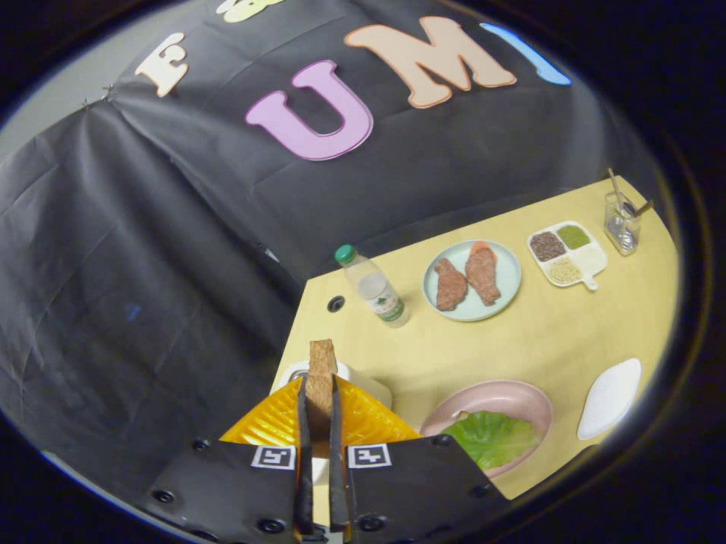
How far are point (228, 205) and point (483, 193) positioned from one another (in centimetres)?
79.8

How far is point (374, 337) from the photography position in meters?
0.510

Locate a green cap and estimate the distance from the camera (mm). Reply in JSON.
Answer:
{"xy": [346, 253], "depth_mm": 383}

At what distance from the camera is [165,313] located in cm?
55.1

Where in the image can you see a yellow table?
(550,340)

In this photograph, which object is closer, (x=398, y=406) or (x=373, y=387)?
(x=373, y=387)

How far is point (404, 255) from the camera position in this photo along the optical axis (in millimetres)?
679

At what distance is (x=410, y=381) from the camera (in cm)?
39.2

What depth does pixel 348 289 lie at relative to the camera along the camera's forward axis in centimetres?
68.0

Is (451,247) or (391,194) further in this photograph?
(391,194)

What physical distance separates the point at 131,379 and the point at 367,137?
1.031 metres

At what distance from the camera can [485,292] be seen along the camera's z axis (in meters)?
0.435

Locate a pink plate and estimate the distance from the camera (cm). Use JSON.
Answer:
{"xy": [516, 394], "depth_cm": 26.7}

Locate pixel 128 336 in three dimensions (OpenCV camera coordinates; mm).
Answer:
(-657, 209, 443)

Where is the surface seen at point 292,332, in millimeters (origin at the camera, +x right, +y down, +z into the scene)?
(-190, 189, 641)

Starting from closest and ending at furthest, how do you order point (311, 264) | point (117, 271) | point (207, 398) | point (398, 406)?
1. point (398, 406)
2. point (117, 271)
3. point (207, 398)
4. point (311, 264)

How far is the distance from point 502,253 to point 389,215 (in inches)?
14.50

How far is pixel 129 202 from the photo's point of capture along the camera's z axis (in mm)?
490

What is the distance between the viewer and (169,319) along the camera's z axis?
0.554 meters

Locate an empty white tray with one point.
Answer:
(609,397)

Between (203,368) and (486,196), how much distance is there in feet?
3.428

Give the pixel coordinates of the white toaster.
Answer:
(365,384)
